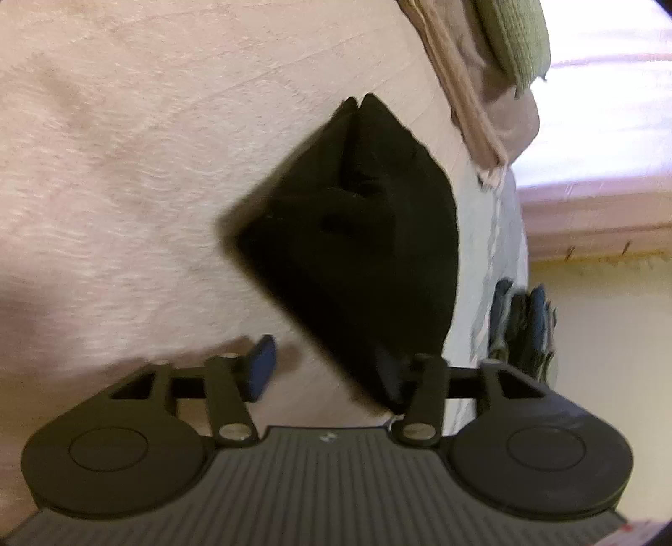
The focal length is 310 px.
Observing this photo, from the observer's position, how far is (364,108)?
0.824 ft

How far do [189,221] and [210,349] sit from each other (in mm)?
69

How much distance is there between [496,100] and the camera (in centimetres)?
54.7

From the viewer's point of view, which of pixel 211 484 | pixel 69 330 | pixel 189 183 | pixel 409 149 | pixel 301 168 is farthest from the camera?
pixel 409 149

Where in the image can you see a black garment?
(357, 234)

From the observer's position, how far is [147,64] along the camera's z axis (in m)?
0.121

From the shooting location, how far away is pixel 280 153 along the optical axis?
7.89 inches

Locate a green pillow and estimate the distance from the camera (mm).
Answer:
(516, 38), 438 mm

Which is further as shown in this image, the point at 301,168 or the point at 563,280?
the point at 563,280

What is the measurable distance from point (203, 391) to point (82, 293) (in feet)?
0.246

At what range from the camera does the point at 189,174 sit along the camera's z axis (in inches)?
5.85

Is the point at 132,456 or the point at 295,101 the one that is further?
the point at 295,101

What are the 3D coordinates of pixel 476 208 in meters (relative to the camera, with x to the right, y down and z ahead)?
(0.314, -0.136, 0.611)

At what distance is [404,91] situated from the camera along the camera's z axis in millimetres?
378

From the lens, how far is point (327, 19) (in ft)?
0.829

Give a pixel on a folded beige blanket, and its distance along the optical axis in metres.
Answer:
[474,97], 0.542 metres

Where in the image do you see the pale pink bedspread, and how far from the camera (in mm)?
(125, 167), 120 mm

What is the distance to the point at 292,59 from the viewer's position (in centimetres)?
21.1

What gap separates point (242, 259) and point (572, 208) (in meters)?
2.209

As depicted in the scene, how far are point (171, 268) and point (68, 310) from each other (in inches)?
2.25

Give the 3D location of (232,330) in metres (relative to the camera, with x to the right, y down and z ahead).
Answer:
(-0.055, 0.033, 0.167)
